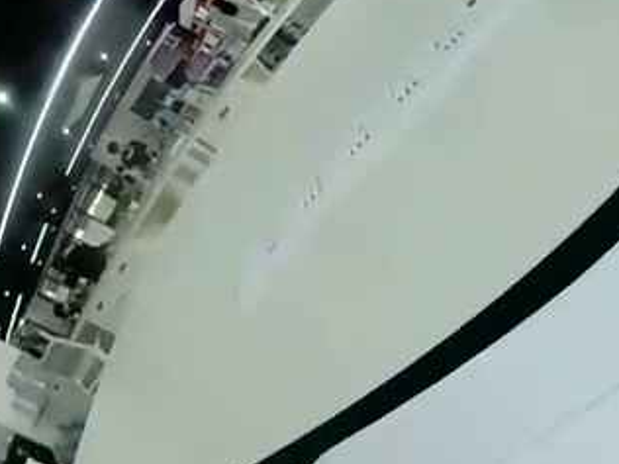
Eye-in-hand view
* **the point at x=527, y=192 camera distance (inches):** 4.2
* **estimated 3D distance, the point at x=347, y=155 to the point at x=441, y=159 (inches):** 3.3
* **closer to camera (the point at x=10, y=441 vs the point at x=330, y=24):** point at x=330, y=24
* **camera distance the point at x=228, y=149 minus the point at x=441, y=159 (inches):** 19.8
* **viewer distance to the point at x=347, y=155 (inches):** 9.0
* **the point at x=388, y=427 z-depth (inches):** 3.4
